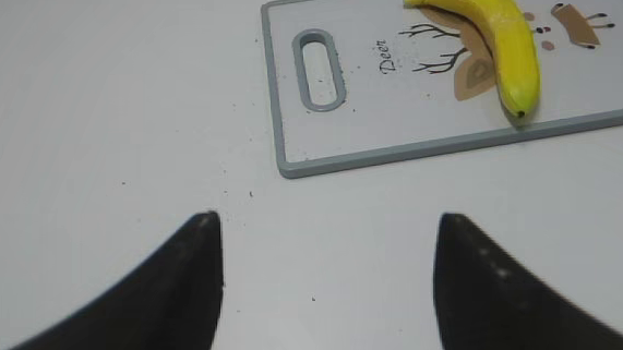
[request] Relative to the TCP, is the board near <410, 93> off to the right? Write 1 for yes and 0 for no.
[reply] 1
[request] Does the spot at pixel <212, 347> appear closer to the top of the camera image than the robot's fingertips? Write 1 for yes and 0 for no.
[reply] 0.
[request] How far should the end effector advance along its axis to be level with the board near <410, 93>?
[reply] Roughly 13.6 inches.
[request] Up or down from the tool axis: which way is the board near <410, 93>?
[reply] Down.
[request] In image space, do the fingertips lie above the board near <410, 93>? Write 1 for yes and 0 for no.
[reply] 0.
